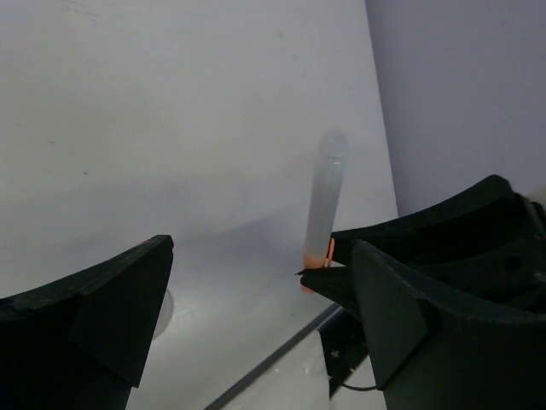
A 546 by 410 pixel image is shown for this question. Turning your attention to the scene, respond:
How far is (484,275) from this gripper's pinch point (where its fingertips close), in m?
0.110

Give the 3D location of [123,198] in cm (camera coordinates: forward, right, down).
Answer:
(29.0, -13.0, -0.8)

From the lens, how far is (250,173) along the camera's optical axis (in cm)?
40.5

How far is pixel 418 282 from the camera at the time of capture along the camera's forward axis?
95 mm

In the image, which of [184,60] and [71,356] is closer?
[71,356]

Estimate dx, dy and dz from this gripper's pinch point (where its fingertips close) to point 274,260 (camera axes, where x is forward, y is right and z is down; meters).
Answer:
(0.278, 0.008, 0.050)

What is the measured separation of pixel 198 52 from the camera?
35.7 cm

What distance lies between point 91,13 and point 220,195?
0.652ft

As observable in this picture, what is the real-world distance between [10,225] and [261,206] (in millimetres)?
250

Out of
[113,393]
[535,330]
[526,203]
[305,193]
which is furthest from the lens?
[305,193]

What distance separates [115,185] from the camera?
286mm

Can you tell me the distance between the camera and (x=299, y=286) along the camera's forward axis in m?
0.463

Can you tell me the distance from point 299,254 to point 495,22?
524 millimetres

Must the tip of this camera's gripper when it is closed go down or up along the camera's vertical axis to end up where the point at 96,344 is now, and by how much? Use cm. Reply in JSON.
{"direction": "down", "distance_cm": 1.9}

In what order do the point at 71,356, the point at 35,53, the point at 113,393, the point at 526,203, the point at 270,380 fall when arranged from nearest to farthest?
1. the point at 71,356
2. the point at 113,393
3. the point at 526,203
4. the point at 35,53
5. the point at 270,380

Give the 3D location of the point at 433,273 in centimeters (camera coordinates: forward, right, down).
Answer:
(17.7, 8.6, 3.5)

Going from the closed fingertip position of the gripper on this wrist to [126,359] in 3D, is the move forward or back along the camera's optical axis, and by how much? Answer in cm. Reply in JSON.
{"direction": "back", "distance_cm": 4.4}

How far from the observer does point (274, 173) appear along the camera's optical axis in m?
0.436

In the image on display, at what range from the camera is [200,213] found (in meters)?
0.349

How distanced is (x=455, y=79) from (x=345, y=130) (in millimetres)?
251

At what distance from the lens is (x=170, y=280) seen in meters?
0.319

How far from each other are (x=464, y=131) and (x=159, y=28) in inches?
22.48

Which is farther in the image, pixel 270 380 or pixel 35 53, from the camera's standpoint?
pixel 270 380

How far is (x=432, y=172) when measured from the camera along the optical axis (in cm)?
69.3

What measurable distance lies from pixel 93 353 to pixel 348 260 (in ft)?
0.560

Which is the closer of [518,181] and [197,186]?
[197,186]

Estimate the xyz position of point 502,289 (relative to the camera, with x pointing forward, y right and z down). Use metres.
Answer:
(0.153, 0.106, 0.038)
